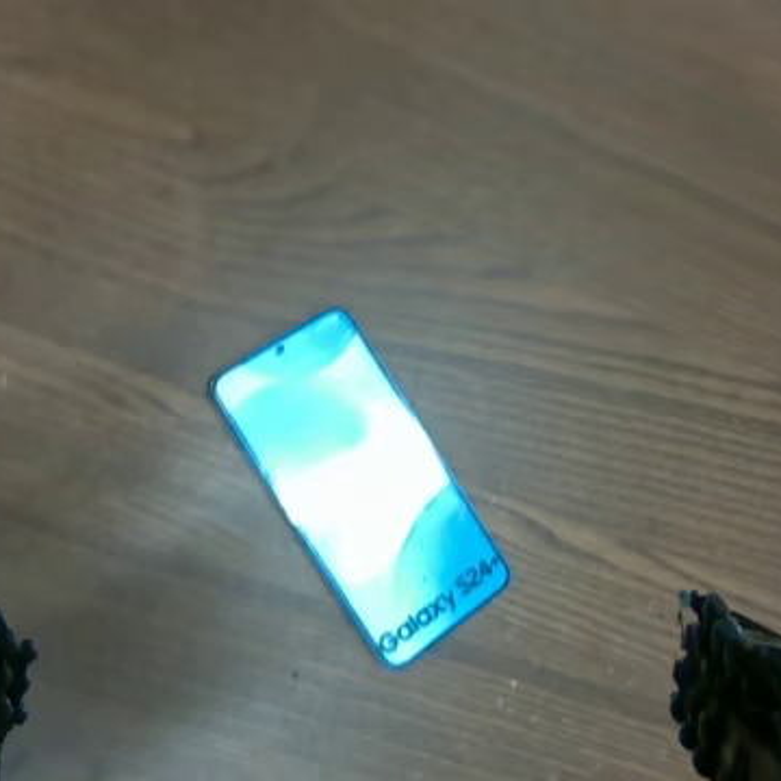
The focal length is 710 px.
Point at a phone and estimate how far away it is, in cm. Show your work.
Pixel: (369, 497)
Edge pixels: (274, 344), (452, 627)
Apparent span = √((452 - 274)² + (627 - 344)²) = 334 px
True span ≈ 15.5 cm
Distance = focal length × true span / apparent span = 710 × 15.5 / 334 = 32.9 cm
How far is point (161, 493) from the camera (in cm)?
31.3
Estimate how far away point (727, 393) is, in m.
0.395
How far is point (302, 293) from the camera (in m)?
0.342
